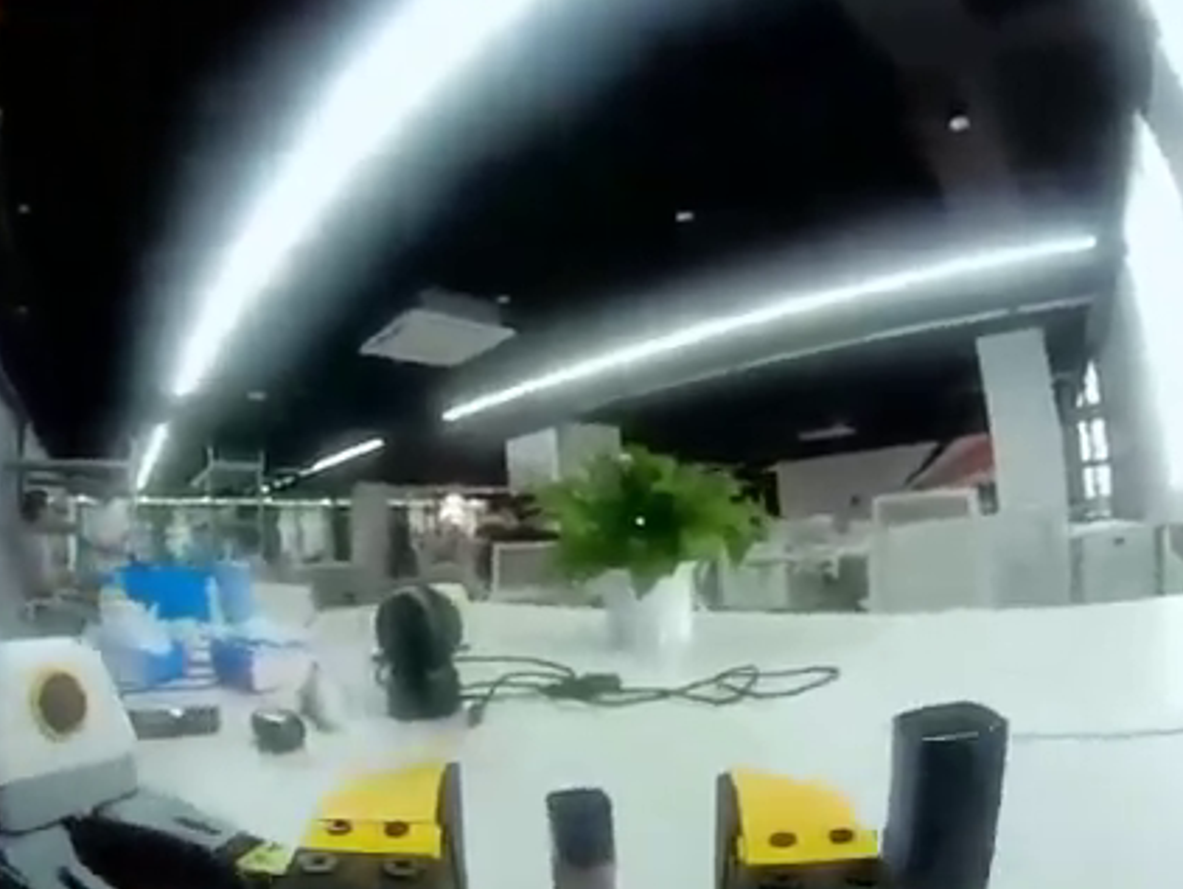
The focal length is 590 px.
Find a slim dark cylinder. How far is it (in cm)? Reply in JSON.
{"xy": [581, 837], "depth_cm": 19.2}
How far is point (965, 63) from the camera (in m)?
1.63
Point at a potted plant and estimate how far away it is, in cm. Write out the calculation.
Location: (637, 514)
Edges: (596, 580), (735, 480)
Size in the image = √((735 - 596)² + (580 - 480)²) = 171 px
Physical size ≈ 26.4 cm
Distance = focal length × physical size / size in the image = 590 × 26.4 / 171 = 91.1 cm
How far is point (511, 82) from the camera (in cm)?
191.0
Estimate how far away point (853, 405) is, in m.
4.75
